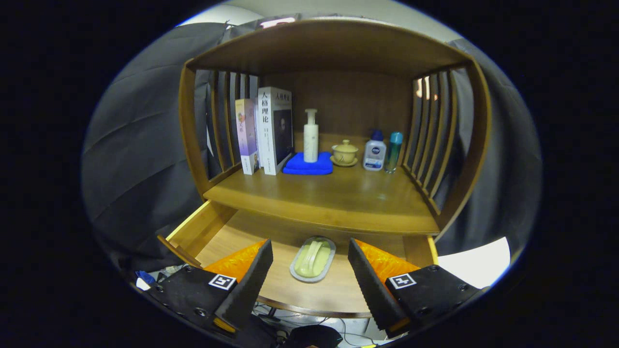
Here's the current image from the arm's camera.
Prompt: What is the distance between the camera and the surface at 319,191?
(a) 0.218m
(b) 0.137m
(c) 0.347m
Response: c

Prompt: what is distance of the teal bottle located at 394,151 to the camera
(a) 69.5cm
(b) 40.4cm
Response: b

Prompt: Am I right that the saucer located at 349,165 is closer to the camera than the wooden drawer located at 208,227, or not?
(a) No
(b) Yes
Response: a

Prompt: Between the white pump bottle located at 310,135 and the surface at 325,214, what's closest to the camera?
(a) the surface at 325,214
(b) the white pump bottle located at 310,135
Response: a

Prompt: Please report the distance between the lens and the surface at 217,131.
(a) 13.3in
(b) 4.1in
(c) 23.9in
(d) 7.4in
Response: a

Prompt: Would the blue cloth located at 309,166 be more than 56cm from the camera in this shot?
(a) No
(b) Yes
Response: a

